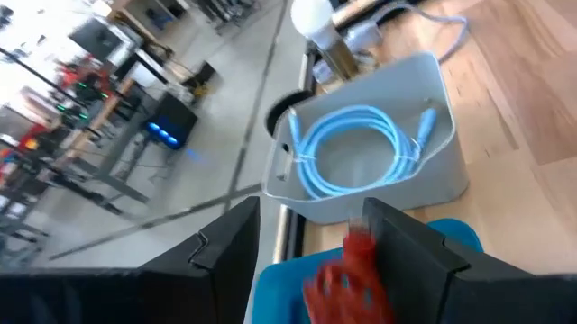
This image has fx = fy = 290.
<question>From where this photo was taken, how far away is the white bin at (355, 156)? Use millimetres.</question>
<answer>Estimated at 377 mm.</answer>
<question>Does reaching the white bin mean moving the hand left or right?</question>
<answer>Looks like right.</answer>
